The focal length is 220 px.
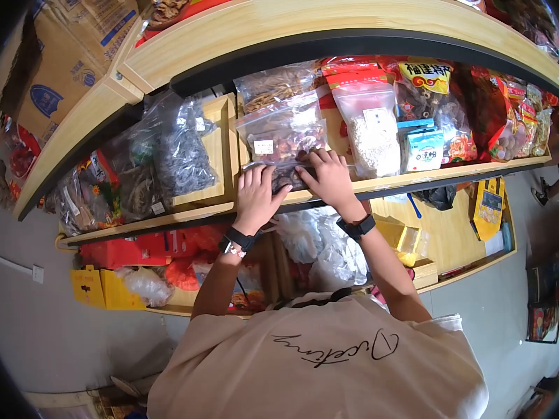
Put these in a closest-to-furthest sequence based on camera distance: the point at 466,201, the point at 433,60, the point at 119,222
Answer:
the point at 433,60, the point at 119,222, the point at 466,201

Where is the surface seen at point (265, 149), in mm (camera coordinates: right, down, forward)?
(-30, -130, 451)

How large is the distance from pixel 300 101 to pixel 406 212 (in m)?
0.66

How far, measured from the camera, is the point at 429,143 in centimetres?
36.1

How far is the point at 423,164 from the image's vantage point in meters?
0.40

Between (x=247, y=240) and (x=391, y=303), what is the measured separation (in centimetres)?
31.0

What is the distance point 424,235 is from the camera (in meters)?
0.66

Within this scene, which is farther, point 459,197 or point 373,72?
point 459,197

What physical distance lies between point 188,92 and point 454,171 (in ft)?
1.89

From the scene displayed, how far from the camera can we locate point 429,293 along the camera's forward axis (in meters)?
1.14

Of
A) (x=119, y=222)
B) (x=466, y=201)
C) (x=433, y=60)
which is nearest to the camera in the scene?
(x=433, y=60)

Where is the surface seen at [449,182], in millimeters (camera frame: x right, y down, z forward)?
(452, -71, 436)

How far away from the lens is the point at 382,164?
410 millimetres

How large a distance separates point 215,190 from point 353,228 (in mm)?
355

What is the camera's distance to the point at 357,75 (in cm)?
39.4

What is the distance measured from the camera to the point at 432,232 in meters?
0.75

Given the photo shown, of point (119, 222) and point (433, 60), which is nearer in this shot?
point (433, 60)

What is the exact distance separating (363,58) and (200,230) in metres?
0.79

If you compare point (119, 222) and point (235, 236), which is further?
point (119, 222)

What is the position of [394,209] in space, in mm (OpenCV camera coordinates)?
(480, 4, 807)

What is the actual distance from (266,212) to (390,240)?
50.7 cm

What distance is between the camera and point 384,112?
1.244ft

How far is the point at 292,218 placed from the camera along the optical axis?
0.64 m
